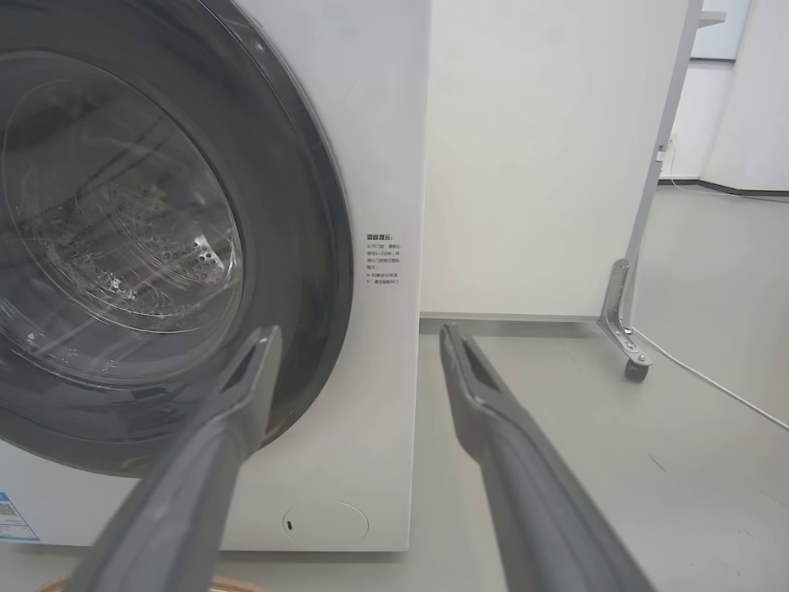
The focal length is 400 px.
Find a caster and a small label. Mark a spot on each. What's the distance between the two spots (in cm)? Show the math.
Caster: pixel (635, 371), depth ≈ 92.4 cm
Small label: pixel (384, 247), depth ≈ 35.9 cm
Offset across the image ≈ 62.0 cm
Depth offset = 92.4 - 35.9 = 56.5 cm
Distance = √(offset across the image² + depth offset²) = √(62.0² + 56.5²) = 83.9 cm
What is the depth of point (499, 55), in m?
0.78
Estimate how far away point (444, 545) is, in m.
0.59
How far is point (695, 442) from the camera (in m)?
0.75
